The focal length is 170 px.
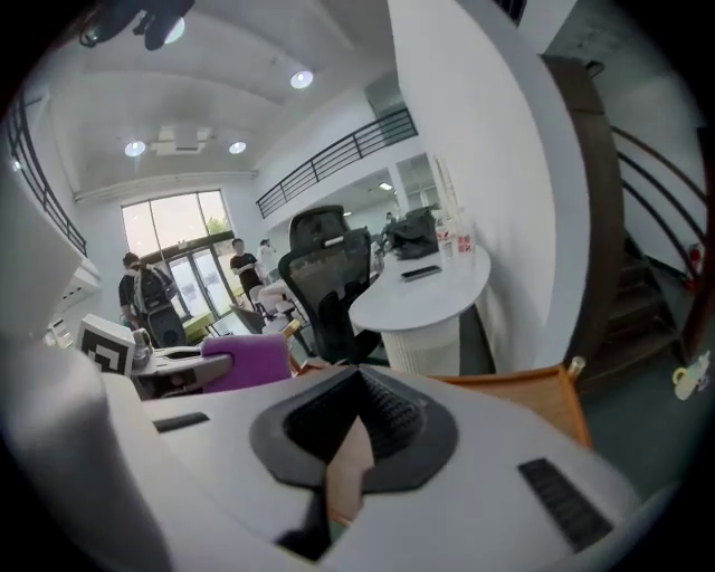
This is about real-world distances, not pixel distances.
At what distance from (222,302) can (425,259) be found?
5364 millimetres

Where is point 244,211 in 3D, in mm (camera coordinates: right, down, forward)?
(-3709, -2283, 4515)

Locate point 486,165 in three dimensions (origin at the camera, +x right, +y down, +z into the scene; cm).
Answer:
(46.6, -43.6, 46.4)

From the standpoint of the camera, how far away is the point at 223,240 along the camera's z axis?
13.623 feet

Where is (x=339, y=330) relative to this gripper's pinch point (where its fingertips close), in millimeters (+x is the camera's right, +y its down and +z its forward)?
(-104, 186, 736)

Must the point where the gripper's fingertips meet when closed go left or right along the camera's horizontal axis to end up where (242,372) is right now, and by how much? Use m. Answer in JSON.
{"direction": "left", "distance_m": 0.149}

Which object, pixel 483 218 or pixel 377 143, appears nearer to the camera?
pixel 483 218

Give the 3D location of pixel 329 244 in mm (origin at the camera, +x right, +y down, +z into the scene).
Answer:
(-127, -158, 662)

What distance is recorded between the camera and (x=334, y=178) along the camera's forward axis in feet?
12.401

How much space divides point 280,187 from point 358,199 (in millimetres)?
2373

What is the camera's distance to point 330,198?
4.168m

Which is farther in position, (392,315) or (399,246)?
(399,246)

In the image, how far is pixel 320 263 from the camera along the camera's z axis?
27.93 inches

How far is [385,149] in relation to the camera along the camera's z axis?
3.105 m

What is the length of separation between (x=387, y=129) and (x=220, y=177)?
4892 mm

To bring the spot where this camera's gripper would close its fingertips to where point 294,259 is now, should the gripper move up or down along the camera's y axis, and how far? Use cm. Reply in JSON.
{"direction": "up", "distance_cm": 14.5}

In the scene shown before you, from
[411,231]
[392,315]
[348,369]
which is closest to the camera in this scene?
[348,369]

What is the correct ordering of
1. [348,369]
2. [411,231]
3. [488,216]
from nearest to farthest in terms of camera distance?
1. [348,369]
2. [488,216]
3. [411,231]

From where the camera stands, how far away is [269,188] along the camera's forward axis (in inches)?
179.51

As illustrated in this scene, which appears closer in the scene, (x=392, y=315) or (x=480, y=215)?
(x=392, y=315)

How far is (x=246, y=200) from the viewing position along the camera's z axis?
4.569 meters

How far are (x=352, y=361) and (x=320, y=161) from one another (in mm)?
4675

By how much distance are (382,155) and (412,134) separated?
0.802 metres

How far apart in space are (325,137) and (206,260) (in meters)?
4.562

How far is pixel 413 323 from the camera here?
35.5 cm

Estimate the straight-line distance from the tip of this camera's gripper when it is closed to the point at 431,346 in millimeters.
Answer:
388

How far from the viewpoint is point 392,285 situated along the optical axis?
610 millimetres
